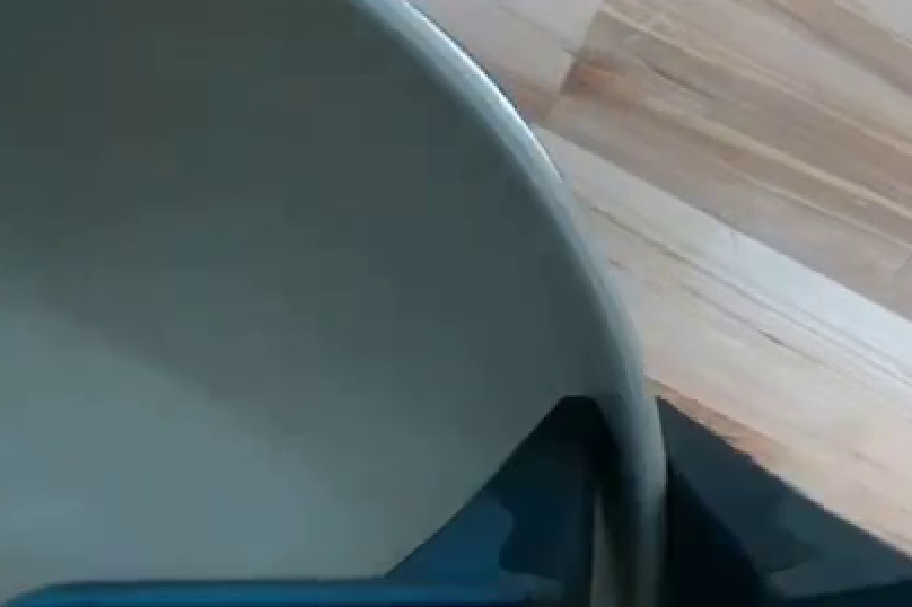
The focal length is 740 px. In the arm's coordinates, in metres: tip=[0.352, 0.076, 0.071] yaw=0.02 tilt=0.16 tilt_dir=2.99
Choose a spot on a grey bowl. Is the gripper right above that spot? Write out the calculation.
Grey bowl: at (215, 303)
Going straight down, the gripper lands at: (642, 277)
Offset right in the picture: about -0.075 m
Offset up in the picture: about 0.009 m (as if seen from straight overhead; perspective puts the point's pixel below the landing spot)
Picture right, in the arm's axes = (cos(yaw), sin(yaw)) = (cos(0.02), sin(0.02)) = (1.000, 0.020)
Picture up, in the arm's axes = (-sin(yaw), cos(yaw)) = (-0.020, 1.000)
Move = offset right * picture right + offset up * picture up = -0.075 * (1.000, 0.020) + 0.009 * (-0.020, 1.000) = (-0.075, 0.007) m
Target = tip + move = (0.352, 0.076) + (-0.075, 0.007) = (0.277, 0.083) m
Distance to move = sqrt((-0.075)^2 + 0.007^2) = 0.075 m
Lined up (within 0.02 m)? 0.075 >= 0.02, so no
